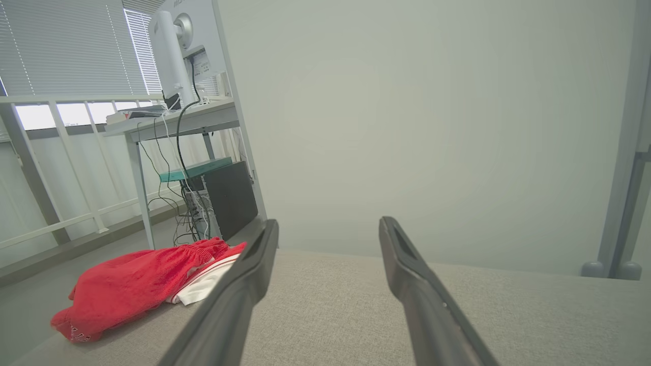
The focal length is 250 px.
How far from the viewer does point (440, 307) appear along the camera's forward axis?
0.067 meters

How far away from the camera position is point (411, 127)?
2.075 feet

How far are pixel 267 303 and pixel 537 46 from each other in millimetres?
689

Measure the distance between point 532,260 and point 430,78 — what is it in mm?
504

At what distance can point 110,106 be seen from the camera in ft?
7.193

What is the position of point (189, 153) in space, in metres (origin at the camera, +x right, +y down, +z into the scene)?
(-1.561, -0.573, 2.904)

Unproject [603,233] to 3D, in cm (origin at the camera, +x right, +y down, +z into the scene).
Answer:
(60.5, 6.5, 52.0)

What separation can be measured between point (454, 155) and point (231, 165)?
4.983 ft

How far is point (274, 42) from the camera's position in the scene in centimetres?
71.4

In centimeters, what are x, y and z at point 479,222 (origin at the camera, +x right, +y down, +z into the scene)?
(38.9, 4.8, 63.0)

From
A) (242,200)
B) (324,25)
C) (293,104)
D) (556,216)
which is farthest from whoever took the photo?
(242,200)

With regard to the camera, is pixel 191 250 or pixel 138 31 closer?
pixel 191 250

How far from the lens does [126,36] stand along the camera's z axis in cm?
227.2

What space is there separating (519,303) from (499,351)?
95mm

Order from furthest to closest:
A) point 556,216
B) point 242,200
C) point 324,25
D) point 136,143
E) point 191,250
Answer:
point 242,200, point 136,143, point 324,25, point 556,216, point 191,250

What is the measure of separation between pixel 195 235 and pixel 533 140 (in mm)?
1775

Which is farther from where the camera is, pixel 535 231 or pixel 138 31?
pixel 138 31

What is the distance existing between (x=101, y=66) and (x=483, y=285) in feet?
10.123

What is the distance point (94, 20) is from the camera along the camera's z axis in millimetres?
2051

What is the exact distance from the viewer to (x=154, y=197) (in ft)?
8.158

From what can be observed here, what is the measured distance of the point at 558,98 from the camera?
1.601 ft

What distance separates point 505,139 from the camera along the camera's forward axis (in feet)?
1.807

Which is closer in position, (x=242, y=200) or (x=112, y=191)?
(x=242, y=200)
